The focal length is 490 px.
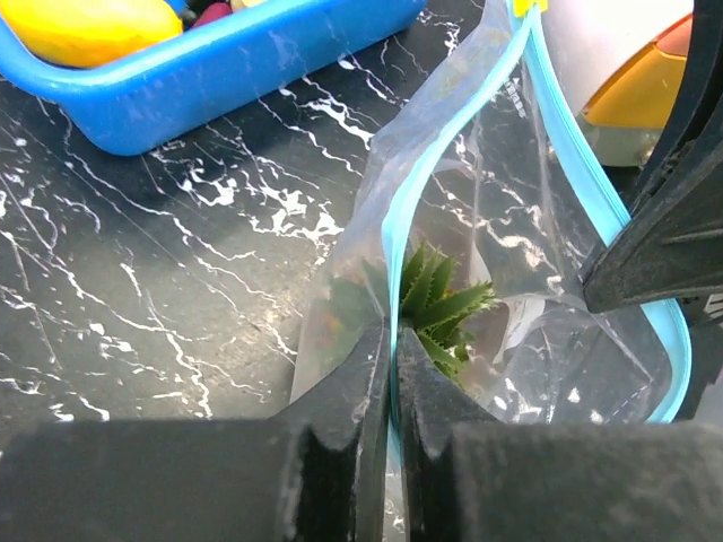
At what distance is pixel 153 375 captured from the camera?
34.3 cm

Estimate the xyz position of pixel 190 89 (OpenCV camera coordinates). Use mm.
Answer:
(-117, -125, 345)

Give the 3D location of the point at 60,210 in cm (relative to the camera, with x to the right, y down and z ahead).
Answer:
(-21.5, -4.3, 36.5)

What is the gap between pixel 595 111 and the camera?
38.3cm

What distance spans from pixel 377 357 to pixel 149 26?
36.8 centimetres

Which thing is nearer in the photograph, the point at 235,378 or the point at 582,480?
the point at 582,480

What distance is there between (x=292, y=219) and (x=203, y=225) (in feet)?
0.222

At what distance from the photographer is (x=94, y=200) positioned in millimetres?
373

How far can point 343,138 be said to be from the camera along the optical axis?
1.452 ft

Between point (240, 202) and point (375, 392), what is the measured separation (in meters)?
0.324

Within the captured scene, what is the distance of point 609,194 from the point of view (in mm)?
173

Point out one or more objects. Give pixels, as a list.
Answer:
- teal zipper (390, 225)

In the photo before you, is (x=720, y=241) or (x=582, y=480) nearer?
(x=582, y=480)

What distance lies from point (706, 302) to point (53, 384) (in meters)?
0.581

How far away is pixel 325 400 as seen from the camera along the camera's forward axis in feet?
0.296

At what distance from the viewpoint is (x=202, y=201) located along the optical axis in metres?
0.392

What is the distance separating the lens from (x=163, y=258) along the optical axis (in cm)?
37.1

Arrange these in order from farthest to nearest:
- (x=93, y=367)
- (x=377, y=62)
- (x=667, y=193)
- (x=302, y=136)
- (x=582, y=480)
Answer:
(x=377, y=62) > (x=302, y=136) > (x=93, y=367) > (x=667, y=193) > (x=582, y=480)
